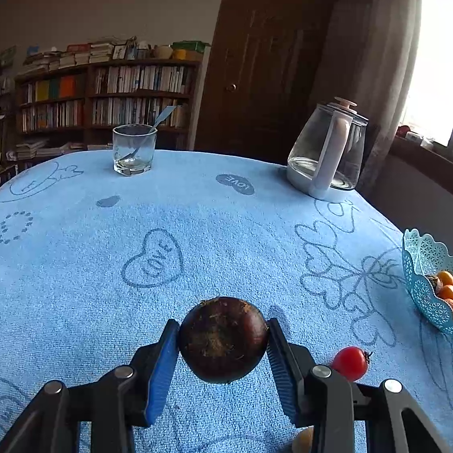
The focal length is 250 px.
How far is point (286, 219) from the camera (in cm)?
33.8
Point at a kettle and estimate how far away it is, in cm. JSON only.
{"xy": [326, 155], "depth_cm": 34.9}
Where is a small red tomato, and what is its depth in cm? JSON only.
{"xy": [350, 361], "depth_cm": 15.9}
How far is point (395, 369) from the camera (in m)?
0.18
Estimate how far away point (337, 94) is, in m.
1.12
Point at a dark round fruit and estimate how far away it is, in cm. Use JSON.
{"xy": [223, 332], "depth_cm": 10.4}
